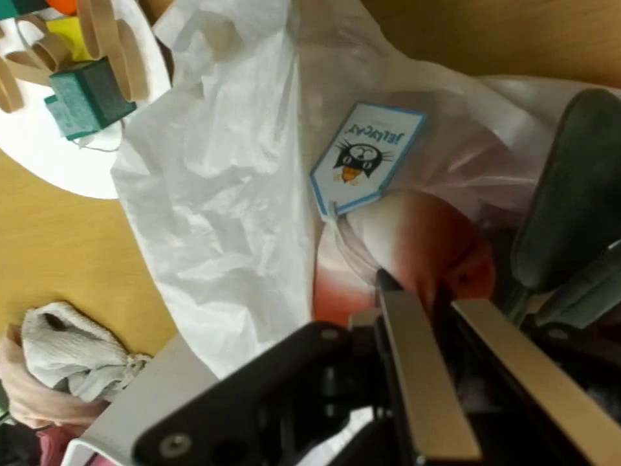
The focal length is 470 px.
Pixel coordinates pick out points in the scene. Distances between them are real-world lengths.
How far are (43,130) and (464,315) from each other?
385 millimetres

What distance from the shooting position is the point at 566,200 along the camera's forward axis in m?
0.155

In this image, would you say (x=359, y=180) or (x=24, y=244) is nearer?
(x=359, y=180)

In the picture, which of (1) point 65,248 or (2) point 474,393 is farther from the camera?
(1) point 65,248

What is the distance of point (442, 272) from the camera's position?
14.9 centimetres

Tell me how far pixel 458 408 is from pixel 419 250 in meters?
0.072

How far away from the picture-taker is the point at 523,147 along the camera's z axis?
215 mm

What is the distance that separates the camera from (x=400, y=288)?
0.483 feet

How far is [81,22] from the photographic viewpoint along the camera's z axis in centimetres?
29.3

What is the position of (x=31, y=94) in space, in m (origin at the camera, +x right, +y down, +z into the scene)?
(-0.216, -0.108, 0.377)

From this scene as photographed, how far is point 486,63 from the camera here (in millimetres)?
239

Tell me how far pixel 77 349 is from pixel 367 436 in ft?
1.842

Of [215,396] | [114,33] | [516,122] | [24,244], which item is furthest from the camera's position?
[24,244]

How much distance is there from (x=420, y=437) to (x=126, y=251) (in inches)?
17.24

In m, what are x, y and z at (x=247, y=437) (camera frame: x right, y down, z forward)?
(-0.011, 0.037, 0.085)

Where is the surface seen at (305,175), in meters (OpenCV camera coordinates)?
(-0.002, -0.022, 0.178)

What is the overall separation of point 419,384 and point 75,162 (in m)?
0.384

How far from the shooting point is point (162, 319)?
516 millimetres

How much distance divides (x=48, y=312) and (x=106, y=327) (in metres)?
0.074

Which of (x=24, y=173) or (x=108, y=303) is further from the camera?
(x=108, y=303)

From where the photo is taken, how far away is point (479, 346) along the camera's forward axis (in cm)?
11.3

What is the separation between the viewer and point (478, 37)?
233 mm

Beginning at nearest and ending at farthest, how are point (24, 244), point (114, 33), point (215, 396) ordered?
point (215, 396)
point (114, 33)
point (24, 244)
